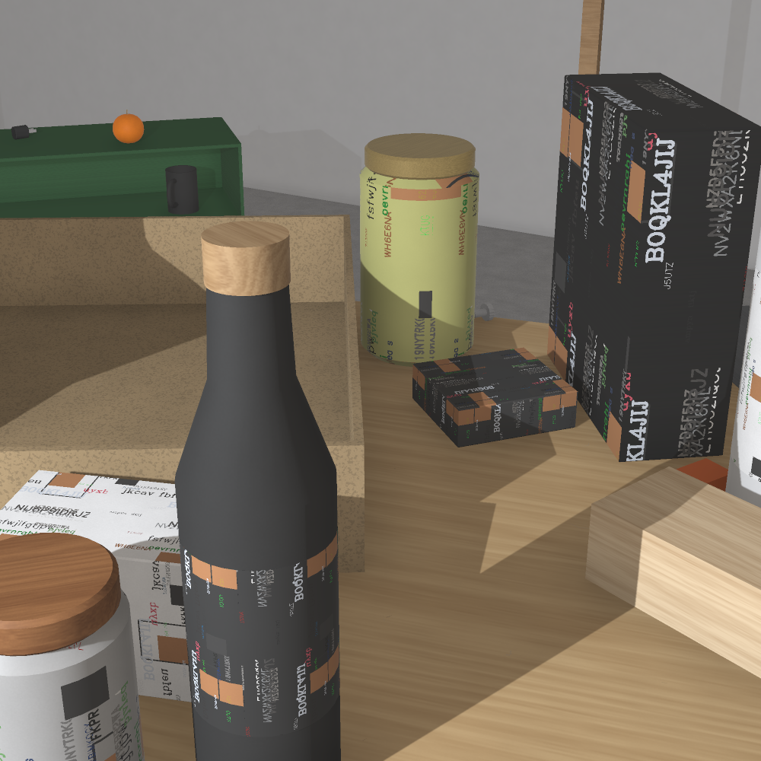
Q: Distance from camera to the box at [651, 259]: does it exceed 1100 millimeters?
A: nope
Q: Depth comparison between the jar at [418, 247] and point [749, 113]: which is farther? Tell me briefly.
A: Point [749, 113] is farther.
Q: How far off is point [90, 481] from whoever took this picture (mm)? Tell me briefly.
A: Its depth is about 586 millimeters.
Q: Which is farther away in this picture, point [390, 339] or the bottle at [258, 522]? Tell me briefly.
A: Point [390, 339] is deeper.
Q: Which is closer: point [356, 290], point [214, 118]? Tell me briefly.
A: Point [214, 118].
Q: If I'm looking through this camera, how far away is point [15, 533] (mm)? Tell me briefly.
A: It's about 543 millimeters away.
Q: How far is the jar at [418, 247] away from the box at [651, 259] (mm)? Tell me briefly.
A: Approximately 194 millimeters.
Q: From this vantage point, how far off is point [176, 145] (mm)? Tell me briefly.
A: Around 2602 millimeters.
